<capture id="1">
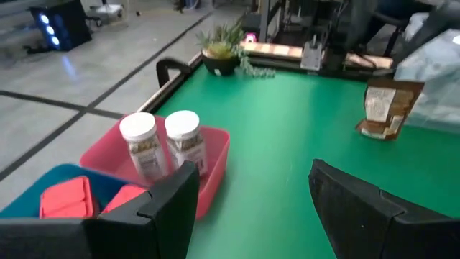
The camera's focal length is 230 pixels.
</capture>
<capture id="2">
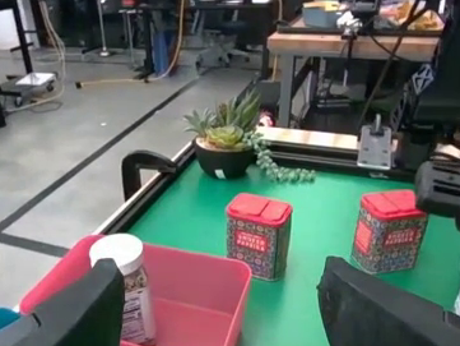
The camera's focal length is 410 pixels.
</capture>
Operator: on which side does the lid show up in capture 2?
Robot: left
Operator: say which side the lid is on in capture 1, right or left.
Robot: left
